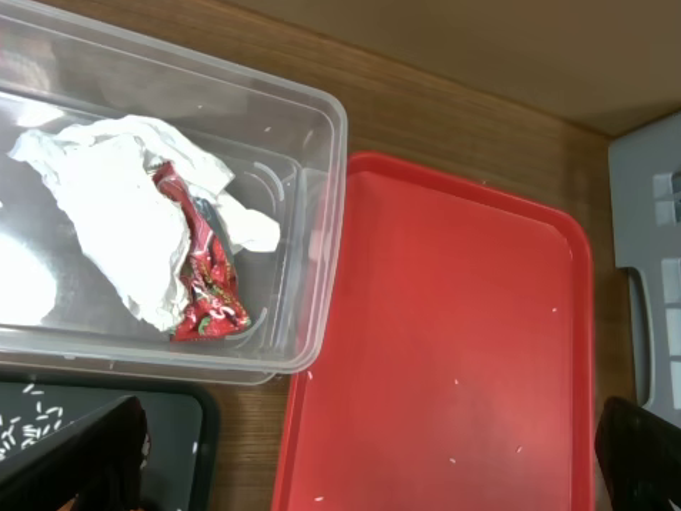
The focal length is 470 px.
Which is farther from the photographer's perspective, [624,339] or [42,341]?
[624,339]

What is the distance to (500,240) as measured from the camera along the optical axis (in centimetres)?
45.5

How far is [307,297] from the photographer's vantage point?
29.9cm

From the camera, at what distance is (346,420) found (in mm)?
371

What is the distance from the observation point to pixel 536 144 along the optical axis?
50.1cm

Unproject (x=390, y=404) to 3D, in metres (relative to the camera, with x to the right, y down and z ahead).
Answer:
(0.042, 0.125, 0.385)

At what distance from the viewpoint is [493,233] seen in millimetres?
455

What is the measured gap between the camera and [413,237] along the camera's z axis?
0.43m

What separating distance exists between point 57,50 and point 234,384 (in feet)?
0.82

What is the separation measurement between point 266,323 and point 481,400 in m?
0.21

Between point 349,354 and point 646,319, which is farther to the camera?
point 646,319

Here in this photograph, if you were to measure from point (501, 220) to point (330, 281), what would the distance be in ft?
0.82

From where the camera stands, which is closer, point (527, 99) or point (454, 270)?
point (454, 270)

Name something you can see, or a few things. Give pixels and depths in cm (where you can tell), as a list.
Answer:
- clear tub (316, 213)
- crumpled tissue (120, 213): 30.9 cm
- red wrapper (206, 270): 33.6 cm

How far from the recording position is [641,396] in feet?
1.51

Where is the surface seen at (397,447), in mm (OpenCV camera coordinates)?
(48, 158, 378)

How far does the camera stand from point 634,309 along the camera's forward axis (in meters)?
0.49

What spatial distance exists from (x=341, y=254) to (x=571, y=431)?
0.28m
